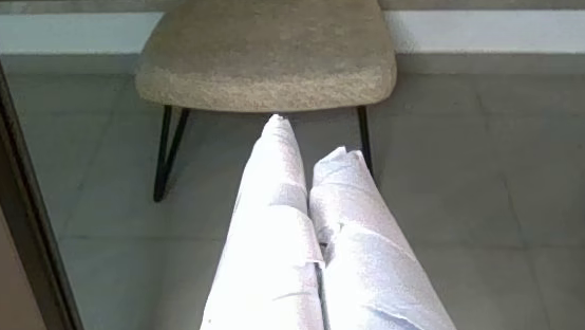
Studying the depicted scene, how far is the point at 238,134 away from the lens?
2.097 meters

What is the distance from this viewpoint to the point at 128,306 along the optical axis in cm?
157.2

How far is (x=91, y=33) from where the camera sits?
7.652 feet

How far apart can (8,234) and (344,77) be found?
1011 mm

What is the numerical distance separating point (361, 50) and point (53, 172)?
0.945 meters

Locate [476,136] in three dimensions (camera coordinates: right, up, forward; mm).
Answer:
(533, 71, 2029)

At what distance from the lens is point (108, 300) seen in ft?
5.197

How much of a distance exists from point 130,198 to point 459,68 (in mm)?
1155

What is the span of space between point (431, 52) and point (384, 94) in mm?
828

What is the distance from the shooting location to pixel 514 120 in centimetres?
209.6

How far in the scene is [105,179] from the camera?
1.936m

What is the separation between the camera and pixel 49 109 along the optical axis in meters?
2.203

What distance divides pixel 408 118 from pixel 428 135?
9.5 cm

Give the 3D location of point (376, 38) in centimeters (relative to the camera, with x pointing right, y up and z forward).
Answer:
(20.2, 29.5, 170.0)

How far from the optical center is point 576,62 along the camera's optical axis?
2305 millimetres

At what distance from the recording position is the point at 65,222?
1.781 metres

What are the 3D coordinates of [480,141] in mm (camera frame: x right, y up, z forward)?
(542, 59, 2019)

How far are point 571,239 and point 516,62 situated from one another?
2.624ft
